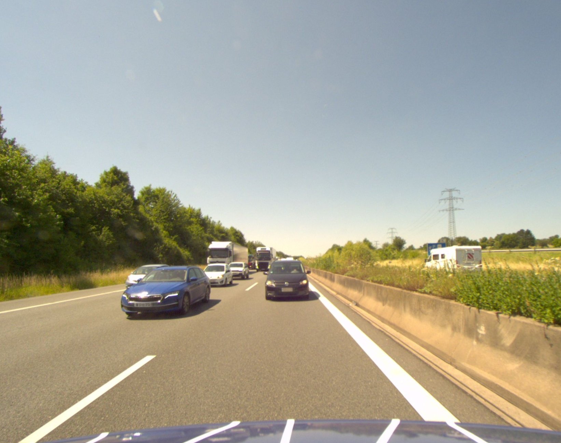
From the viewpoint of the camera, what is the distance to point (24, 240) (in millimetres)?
21111

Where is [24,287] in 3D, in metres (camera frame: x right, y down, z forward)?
(-13.20, 3.49, 16.23)

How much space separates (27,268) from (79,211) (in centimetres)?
885

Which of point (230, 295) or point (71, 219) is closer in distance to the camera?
point (230, 295)

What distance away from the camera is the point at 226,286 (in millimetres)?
19352

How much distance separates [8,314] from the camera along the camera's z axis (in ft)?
35.5

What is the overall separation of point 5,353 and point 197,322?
4008 mm

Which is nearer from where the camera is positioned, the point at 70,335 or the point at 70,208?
the point at 70,335

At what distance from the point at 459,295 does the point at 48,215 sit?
943 inches

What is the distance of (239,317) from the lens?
9.14 metres

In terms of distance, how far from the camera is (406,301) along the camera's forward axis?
6.33 m

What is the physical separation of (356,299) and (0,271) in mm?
21868

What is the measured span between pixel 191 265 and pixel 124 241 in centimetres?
1372

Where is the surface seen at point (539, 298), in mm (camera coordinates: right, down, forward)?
(2730, 808, 3089)

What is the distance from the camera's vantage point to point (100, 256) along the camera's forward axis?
31478 mm

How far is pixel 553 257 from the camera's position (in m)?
29.0

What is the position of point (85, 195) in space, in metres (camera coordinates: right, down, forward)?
(-21.02, -2.55, 35.18)

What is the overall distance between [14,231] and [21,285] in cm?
741

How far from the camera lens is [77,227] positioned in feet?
99.2

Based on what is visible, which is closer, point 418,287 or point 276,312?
point 418,287

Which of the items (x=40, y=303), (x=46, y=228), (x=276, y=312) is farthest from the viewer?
(x=46, y=228)

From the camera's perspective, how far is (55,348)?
622 centimetres

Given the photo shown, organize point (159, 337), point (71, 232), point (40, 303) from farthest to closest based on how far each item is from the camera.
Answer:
point (71, 232) → point (40, 303) → point (159, 337)
